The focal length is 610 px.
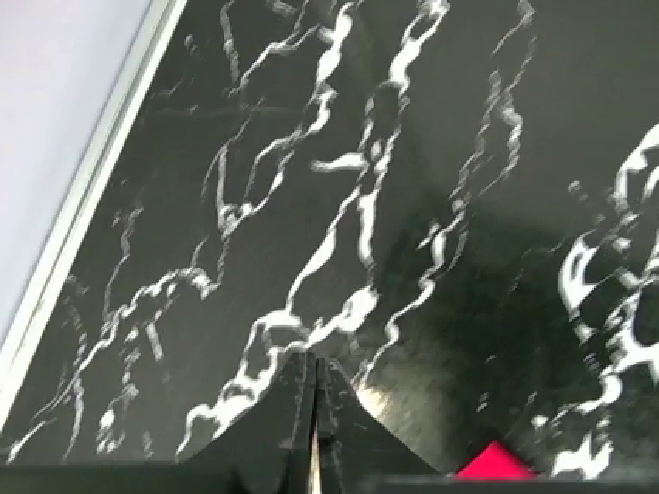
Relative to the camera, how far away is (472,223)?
0.817 ft

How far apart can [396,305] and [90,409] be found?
156mm

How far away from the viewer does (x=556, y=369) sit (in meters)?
0.231

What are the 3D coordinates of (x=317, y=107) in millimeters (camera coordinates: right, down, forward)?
(-5, -62, 276)

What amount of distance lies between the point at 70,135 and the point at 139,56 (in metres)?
0.055

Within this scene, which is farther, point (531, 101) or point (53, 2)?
point (53, 2)

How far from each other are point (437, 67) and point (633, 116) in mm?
81

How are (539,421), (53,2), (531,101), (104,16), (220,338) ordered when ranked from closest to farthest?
(539,421) → (531,101) → (220,338) → (53,2) → (104,16)

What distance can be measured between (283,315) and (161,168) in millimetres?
95

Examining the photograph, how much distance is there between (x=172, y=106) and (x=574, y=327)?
0.208 meters

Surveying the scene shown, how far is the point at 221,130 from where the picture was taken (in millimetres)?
288

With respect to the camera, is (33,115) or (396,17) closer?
(396,17)

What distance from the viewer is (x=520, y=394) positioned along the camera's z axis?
0.764 ft

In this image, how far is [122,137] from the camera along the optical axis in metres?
0.303

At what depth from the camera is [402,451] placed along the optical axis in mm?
88

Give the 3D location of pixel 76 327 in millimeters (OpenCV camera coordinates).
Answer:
(-124, 40, 293)

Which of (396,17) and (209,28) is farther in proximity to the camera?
(209,28)

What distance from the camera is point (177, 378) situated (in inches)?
10.77

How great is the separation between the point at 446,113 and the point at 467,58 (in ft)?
0.083

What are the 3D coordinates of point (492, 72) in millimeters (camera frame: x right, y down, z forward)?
(68, -72, 257)

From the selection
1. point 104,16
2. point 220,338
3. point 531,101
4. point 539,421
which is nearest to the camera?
point 539,421

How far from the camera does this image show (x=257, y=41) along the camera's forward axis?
29.0cm

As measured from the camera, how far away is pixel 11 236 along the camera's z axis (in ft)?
1.023
